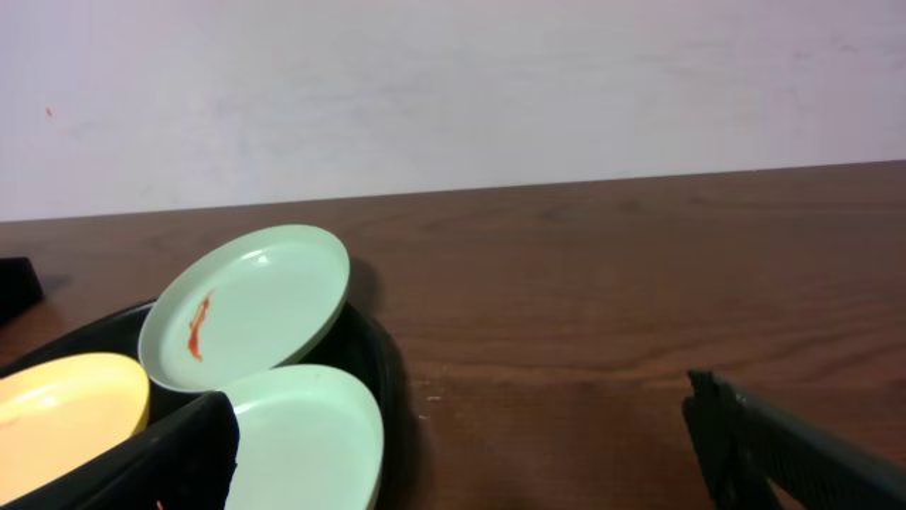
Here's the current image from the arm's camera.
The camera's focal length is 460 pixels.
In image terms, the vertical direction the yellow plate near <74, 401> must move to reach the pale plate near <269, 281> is up.
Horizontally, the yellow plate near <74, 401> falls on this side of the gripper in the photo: left
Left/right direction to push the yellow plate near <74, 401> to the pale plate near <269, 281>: right.
